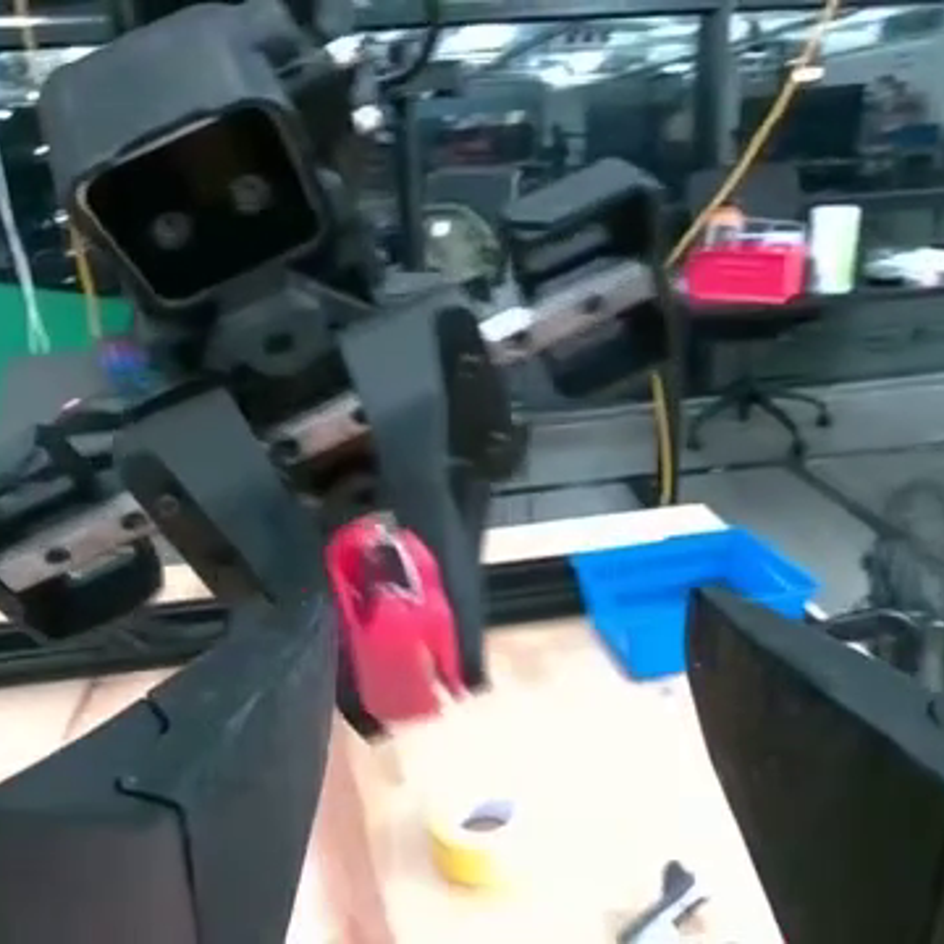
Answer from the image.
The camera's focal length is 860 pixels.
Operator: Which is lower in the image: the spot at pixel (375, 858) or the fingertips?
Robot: the spot at pixel (375, 858)
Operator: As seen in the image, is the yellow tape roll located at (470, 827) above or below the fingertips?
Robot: below
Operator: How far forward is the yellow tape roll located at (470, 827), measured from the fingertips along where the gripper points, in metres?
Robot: 0.293m
